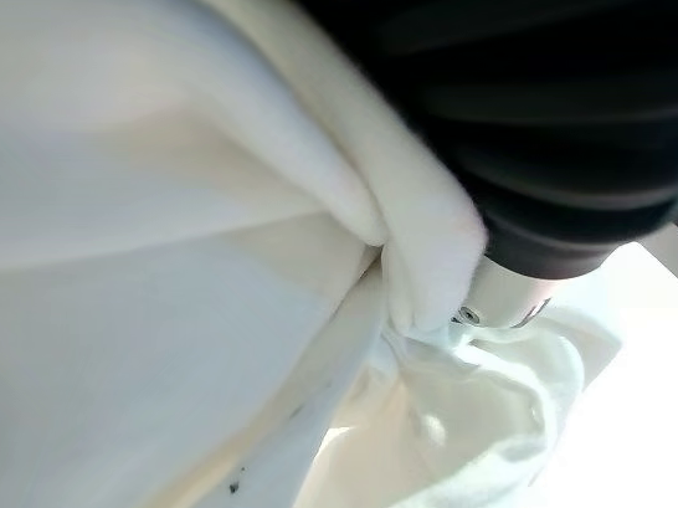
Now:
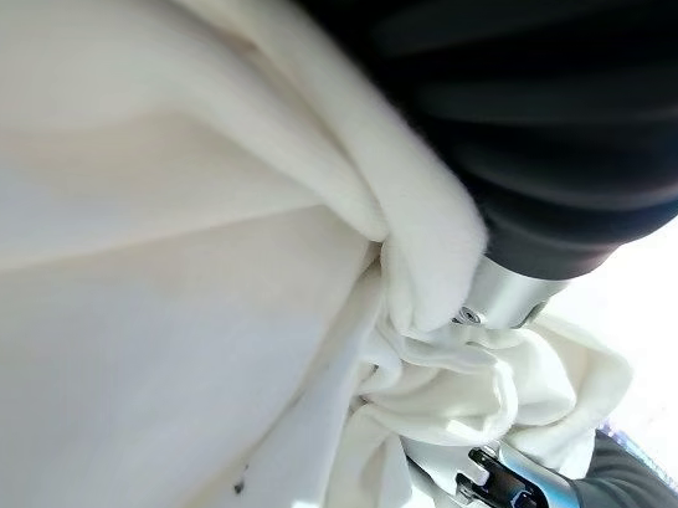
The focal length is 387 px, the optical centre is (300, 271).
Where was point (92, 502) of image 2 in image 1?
out of view
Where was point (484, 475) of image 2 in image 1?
out of view
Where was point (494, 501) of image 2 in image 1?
out of view
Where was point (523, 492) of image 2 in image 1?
out of view
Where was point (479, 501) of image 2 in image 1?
out of view
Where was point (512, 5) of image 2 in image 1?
on the gripper
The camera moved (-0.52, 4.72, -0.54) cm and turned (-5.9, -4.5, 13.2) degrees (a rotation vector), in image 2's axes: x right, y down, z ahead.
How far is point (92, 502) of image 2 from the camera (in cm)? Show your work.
Same point in image 1: out of view, so can't triangulate
Estimated depth ~ 8.4 cm
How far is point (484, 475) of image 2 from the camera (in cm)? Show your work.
Same point in image 1: out of view, so can't triangulate
Estimated depth ~ 21.8 cm
